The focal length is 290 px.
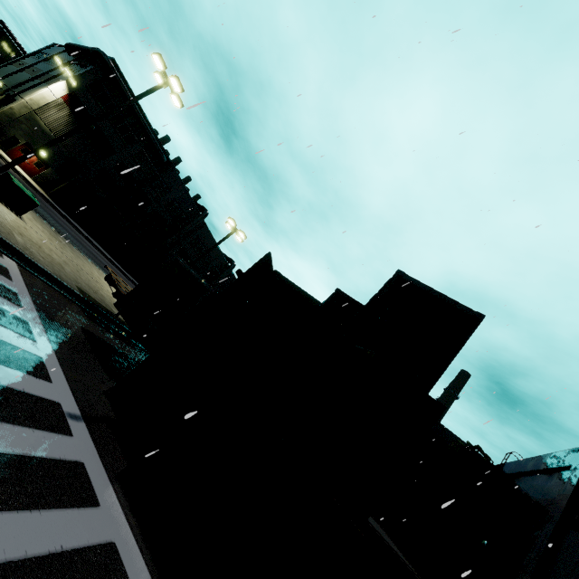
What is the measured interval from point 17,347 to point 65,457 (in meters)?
2.73

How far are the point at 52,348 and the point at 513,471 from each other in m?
23.5

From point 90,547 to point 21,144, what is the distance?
41007mm

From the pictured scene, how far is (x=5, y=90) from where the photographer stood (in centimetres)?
3266

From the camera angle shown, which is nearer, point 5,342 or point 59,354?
point 5,342

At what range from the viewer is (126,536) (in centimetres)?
443

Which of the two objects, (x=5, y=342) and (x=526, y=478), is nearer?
(x=5, y=342)

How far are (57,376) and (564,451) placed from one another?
2027cm

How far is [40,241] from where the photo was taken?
43.6ft

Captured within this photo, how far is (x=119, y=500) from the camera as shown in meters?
4.93

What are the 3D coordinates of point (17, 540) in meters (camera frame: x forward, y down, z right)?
(3.13, 2.72, -2.94)

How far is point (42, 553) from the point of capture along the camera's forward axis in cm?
325

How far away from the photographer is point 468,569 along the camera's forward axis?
14.9 metres

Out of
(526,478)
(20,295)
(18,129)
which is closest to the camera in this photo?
(20,295)

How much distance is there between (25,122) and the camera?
29594mm

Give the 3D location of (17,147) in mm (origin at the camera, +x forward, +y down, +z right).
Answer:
(30156, -14843, -28319)

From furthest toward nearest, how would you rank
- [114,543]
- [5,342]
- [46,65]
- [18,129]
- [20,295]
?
1. [46,65]
2. [18,129]
3. [20,295]
4. [5,342]
5. [114,543]

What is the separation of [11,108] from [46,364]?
36.5 metres

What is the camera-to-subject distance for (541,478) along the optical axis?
14.4 metres

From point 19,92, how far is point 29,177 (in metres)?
8.08

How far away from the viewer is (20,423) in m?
4.41

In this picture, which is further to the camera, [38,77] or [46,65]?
[46,65]

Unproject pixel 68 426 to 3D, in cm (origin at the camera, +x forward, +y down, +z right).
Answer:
(530, 251, -405)
